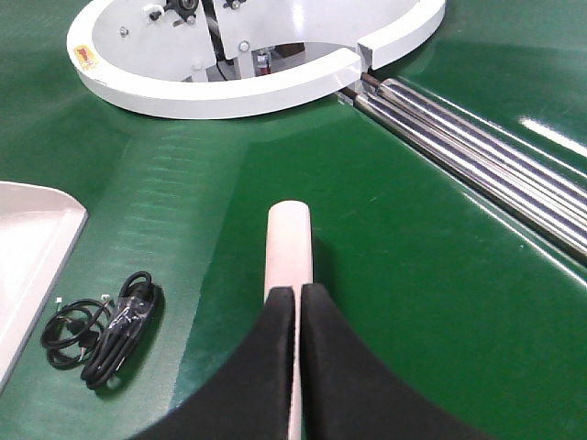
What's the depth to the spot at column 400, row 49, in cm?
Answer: It's about 64.6 cm away.
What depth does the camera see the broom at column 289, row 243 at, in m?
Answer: About 0.377 m from the camera.
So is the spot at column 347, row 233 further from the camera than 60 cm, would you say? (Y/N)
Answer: N
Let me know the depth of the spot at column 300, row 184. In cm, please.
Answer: I'd estimate 50.7 cm.
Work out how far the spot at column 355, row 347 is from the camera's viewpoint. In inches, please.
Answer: Roughly 3.5 in.
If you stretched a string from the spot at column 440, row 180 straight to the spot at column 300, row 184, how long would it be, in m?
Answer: Looks like 0.152 m.
